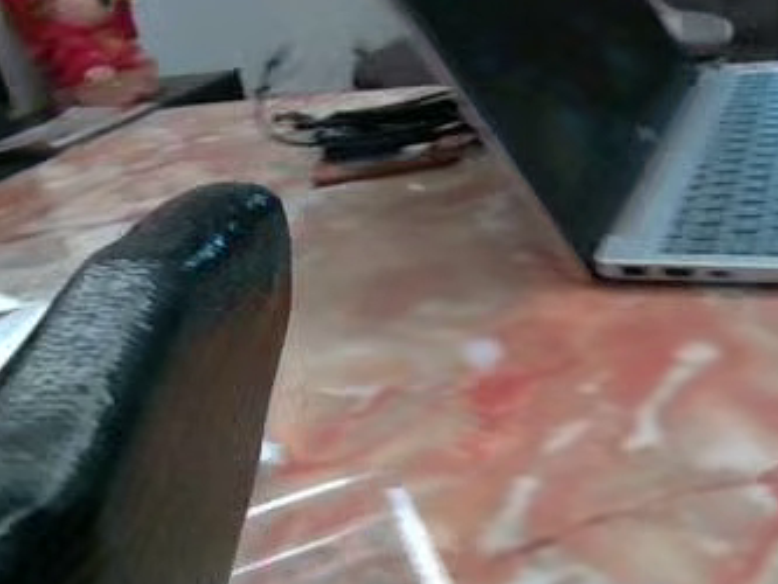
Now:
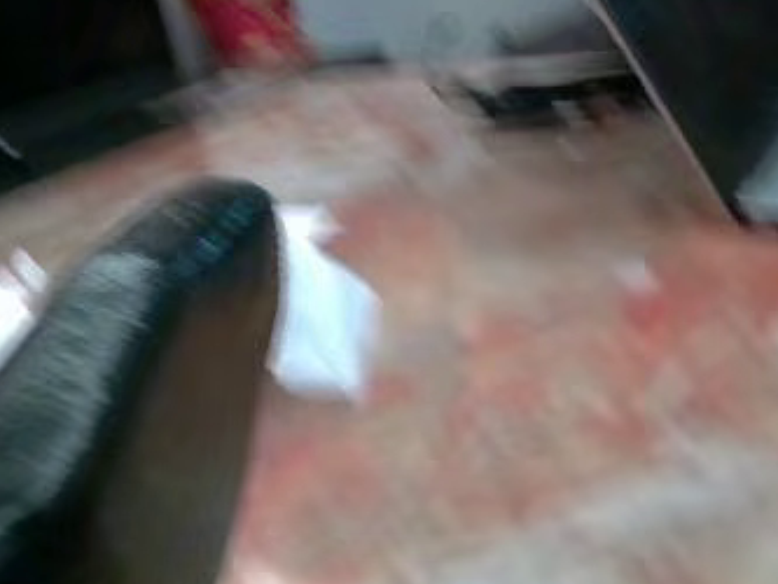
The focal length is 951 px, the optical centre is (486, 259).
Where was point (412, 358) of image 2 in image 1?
hidden
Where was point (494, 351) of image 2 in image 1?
[321, 462]
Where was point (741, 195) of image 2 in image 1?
[599, 248]
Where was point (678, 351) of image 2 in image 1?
[531, 447]
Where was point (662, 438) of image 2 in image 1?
[513, 571]
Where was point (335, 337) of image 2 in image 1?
hidden
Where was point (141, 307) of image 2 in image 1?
on the gripper
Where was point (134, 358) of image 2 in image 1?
on the gripper
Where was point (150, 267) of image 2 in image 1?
on the gripper
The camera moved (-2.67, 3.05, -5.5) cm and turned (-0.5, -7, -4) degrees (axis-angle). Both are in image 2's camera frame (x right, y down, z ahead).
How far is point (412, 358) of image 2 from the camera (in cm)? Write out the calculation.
In image 1: hidden, so can't triangulate
Estimated depth ≈ 43.0 cm
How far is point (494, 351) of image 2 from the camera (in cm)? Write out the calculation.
In image 1: (321, 462)
Lens distortion: small
Without the rotation = (321, 462) rotated by (0.5, 7, 4) degrees = (426, 443)
Disparity in y = 443 - 351 = 92 px
Pixels from centre = 443 - 259 = 184 px
Depth = (focal length * move down - pixels from centre * move ahead) / disparity = (951 * 3.05 - 184 * (-5.5)) / 92 = (2900.55 - (-1012)) / 92 = 3912.55 / 92 = 42.5 cm
